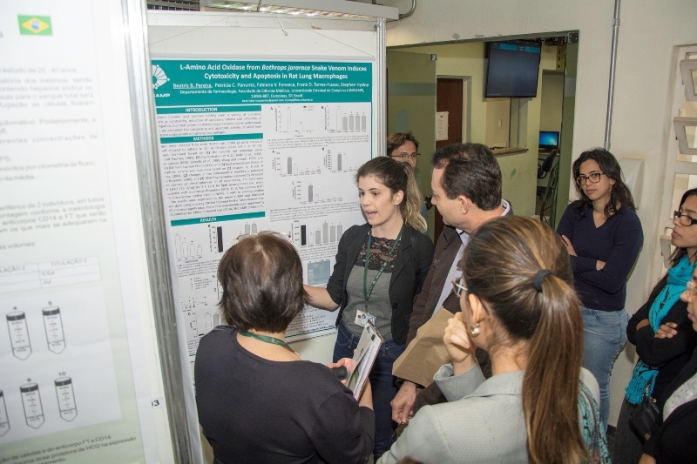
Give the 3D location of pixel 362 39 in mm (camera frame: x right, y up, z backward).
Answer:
(62, 882, -2355)

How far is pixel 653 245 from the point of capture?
9.78 ft

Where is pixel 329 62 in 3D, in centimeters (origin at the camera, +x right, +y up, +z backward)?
(-8, 76, -229)

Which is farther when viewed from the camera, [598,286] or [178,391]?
[598,286]

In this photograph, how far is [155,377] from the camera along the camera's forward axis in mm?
1292

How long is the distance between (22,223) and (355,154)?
5.13ft

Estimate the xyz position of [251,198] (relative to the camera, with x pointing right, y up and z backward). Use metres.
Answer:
(-0.42, 0.14, -2.23)

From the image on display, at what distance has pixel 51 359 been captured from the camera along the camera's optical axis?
1182mm

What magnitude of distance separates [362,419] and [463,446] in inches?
21.4

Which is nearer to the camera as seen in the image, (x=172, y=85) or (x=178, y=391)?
(x=178, y=391)

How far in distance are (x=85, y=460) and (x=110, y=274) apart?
18.8 inches

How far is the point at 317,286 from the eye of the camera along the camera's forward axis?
246cm

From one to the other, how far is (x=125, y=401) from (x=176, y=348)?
0.17 m

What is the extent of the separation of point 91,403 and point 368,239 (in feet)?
4.56

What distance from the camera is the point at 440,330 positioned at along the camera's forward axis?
1.73m

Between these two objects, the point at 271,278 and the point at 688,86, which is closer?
the point at 271,278

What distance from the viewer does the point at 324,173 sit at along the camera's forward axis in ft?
7.80

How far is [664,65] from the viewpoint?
279cm

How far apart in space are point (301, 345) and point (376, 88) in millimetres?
1287

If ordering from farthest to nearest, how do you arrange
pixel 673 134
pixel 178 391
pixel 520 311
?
pixel 673 134 > pixel 178 391 > pixel 520 311

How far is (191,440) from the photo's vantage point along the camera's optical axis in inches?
54.8

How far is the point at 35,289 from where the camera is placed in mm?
1141

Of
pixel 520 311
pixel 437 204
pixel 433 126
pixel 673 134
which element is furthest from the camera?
pixel 433 126
